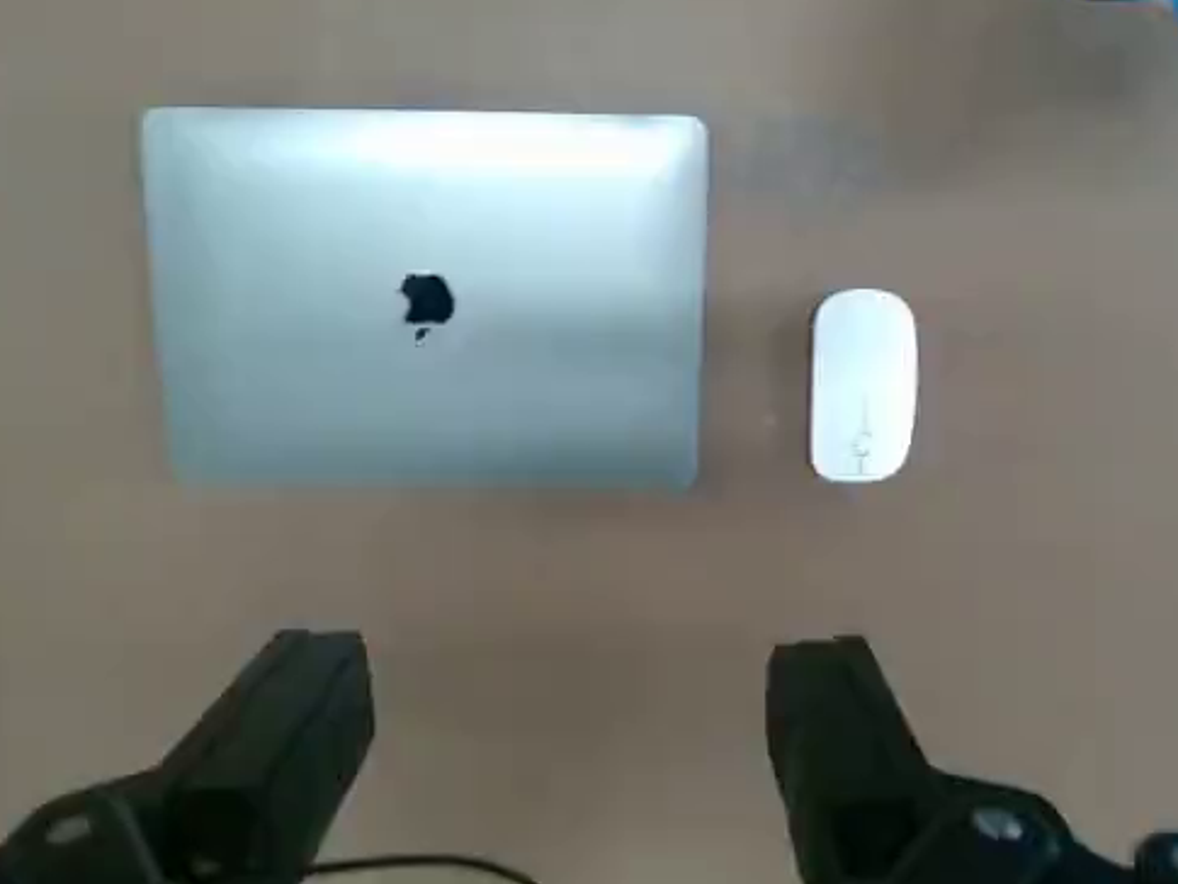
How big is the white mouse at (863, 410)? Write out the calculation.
Real span ≈ 11.1 cm
Edge pixels: (863, 290), (863, 482)
Span in the image = 482 - 290 = 192 px
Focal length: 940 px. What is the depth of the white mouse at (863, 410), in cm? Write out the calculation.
Depth = focal length * real span / span in the image = 940 * 11.1 / 192 = 54.3 cm
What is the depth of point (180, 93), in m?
0.50
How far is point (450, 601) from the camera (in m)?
0.56
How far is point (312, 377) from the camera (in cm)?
52.8
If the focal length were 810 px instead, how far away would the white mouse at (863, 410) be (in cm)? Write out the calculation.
Depth = focal length * real span / span in the image = 810 * 11.1 / 192 = 46.8 cm
